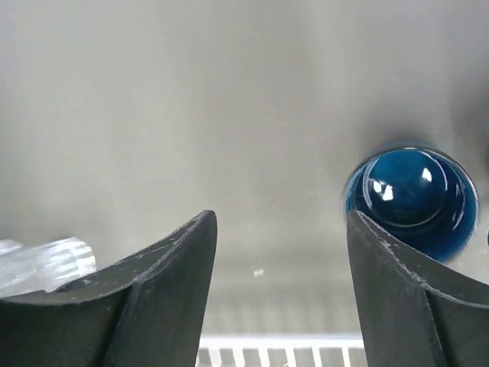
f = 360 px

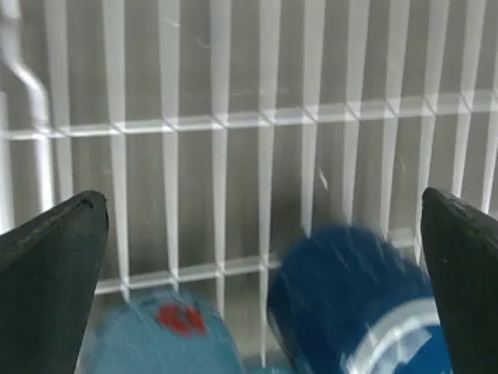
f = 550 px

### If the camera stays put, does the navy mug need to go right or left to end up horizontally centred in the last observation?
Left.

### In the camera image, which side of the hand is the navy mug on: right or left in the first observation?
Right.

